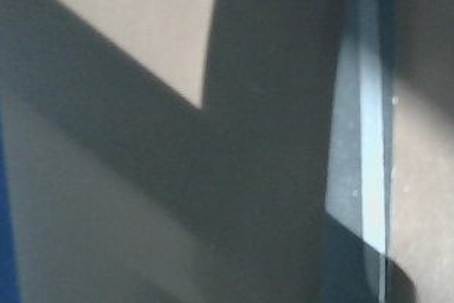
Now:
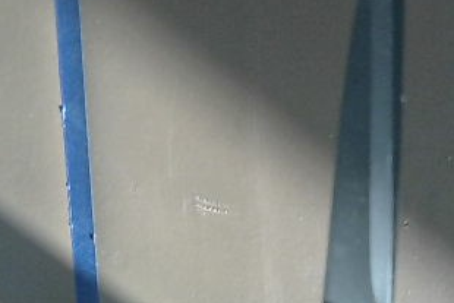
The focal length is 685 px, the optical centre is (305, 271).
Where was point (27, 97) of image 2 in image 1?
out of view
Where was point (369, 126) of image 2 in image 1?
moved
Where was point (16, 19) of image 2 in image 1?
out of view
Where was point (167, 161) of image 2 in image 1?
out of view
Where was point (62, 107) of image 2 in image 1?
out of view
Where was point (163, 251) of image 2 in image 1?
out of view
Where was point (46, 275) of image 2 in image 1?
out of view
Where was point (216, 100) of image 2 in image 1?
out of view
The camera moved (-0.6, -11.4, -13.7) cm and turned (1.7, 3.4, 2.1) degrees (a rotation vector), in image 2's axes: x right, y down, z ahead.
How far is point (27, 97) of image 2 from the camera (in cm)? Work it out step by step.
In image 1: out of view, so can't triangulate
Estimated depth ~ 28.1 cm
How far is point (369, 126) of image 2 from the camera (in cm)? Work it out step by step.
In image 1: it moved, so can't triangulate
Estimated depth ~ 12.8 cm
